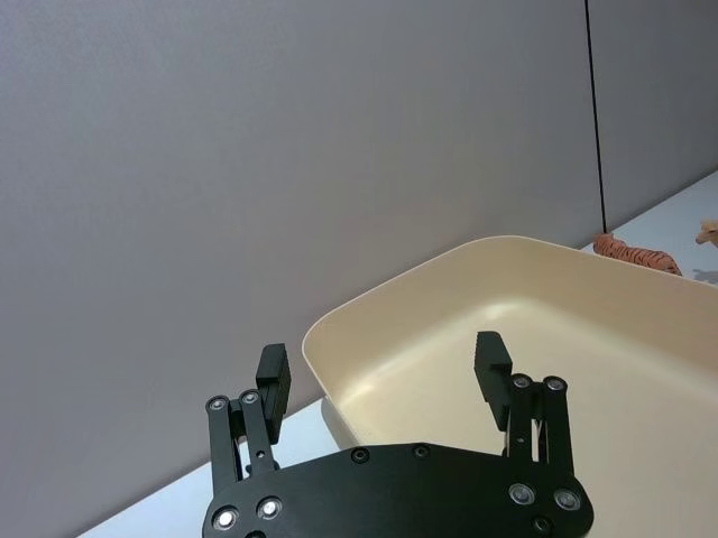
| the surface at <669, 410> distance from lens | 31.1cm. |
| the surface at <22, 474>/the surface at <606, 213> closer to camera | The surface at <22, 474>. |
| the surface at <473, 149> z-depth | 43.5cm. |
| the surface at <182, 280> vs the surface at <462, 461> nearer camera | The surface at <462, 461>. |
